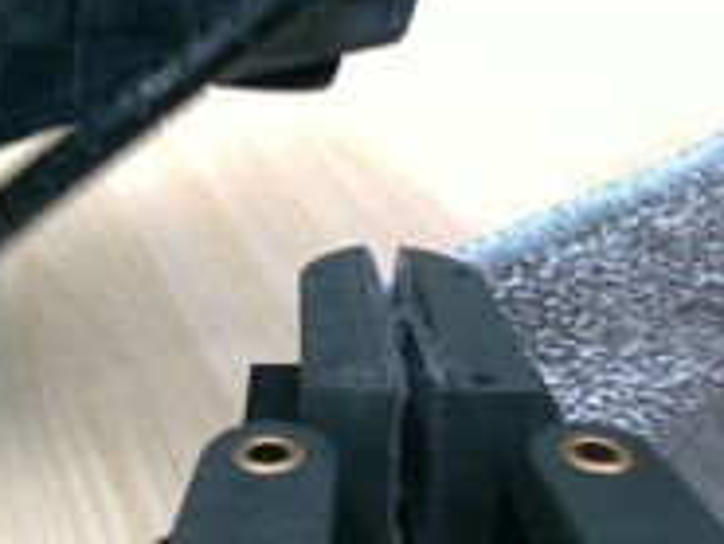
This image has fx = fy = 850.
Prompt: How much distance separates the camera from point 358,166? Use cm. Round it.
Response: About 32 cm.

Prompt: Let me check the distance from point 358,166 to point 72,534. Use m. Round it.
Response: Close to 0.17 m.

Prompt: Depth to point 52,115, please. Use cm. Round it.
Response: 16 cm, roughly.

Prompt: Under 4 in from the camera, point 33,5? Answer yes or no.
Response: No.

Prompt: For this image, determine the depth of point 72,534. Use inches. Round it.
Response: Somewhere near 8 in.

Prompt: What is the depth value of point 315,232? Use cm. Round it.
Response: It's 29 cm away.

